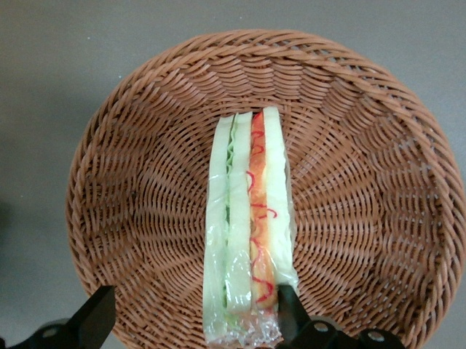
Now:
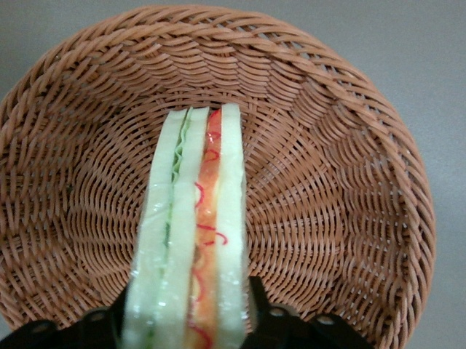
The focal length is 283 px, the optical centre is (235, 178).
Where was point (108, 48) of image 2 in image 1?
[168, 73]
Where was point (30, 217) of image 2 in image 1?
[107, 220]
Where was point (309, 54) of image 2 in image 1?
[335, 58]
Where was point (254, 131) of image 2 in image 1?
[291, 129]
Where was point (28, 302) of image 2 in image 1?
hidden
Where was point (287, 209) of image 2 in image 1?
[327, 194]
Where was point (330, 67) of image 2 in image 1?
[354, 66]
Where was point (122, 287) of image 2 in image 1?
[184, 276]
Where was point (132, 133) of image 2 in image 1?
[186, 141]
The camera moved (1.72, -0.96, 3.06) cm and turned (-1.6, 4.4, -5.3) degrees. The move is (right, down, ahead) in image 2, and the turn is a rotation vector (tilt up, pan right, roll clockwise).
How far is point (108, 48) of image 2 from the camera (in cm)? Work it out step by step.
Match in image 1: (168, 73)
Lens distortion: small
With the camera's turn undone = (168, 73) rotated by (1.6, -4.4, 5.3) degrees = (154, 55)
Parallax in x = 154 - 108 = 46 px
Pixels from centre = 154 - 235 = -81 px
Depth = (focal length * move right - pixels from centre * move ahead) / parallax = (283 * 1.72 - (-81) * 3.06) / 46 = (486.76 - (-247.86)) / 46 = 734.62 / 46 = 16.0 cm
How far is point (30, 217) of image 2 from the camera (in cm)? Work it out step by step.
Match in image 1: (107, 220)
Lens distortion: small
With the camera's turn undone = (107, 220) rotated by (1.6, -4.4, 5.3) degrees = (77, 200)
Parallax in x = 77 - 30 = 47 px
Pixels from centre = 77 - 235 = -158 px
Depth = (focal length * move right - pixels from centre * move ahead) / parallax = (283 * 1.72 - (-158) * 3.06) / 47 = (486.76 - (-483.48)) / 47 = 970.24 / 47 = 20.6 cm
